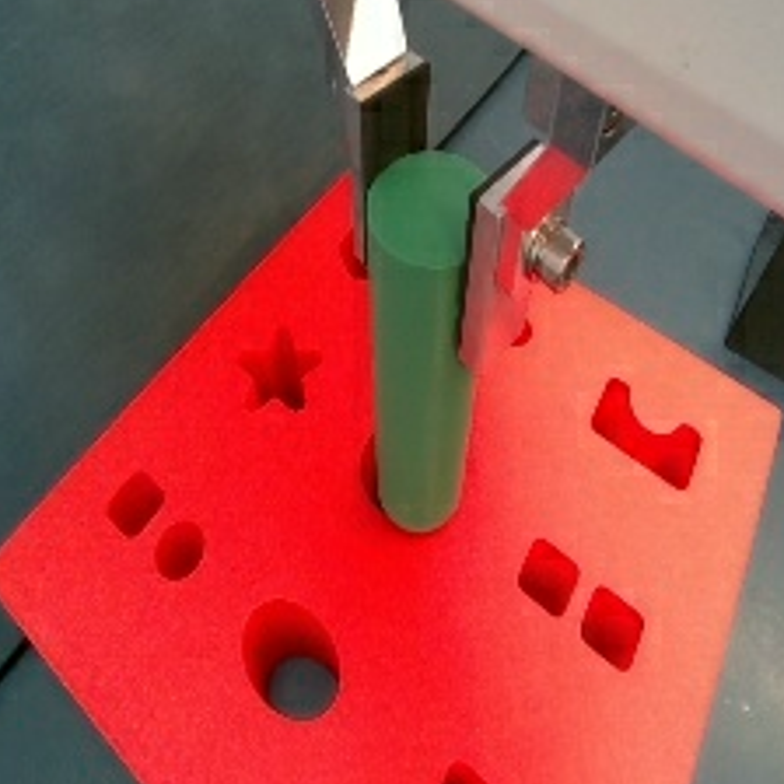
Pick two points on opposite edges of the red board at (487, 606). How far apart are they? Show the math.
True span ~ 23.6 cm
Edge pixels: (106, 438), (708, 704)
Span in pixels = sqrt((708 - 106)**2 + (704 - 438)**2) = 658 px
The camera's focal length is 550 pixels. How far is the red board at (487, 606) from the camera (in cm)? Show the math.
Depth = focal length * true span / span in pixels = 550 * 23.6 / 658 = 19.7 cm
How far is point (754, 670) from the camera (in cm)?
23.5
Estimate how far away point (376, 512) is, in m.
0.210
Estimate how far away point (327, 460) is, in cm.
22.1
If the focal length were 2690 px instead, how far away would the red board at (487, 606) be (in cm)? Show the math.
Depth = focal length * true span / span in pixels = 2690 * 23.6 / 658 = 96.5 cm
